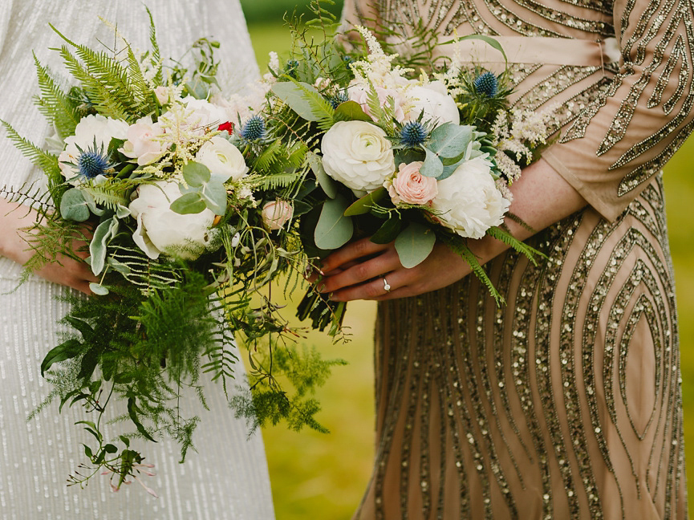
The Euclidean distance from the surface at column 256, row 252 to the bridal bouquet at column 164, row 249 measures 0.11 m.
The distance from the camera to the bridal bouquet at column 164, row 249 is 1.18 m.
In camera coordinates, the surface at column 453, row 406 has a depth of 1.61 m.
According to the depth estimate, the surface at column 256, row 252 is 1.20 m from the camera.
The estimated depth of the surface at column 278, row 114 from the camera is 1.29 m.
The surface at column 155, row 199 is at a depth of 1.18 m.
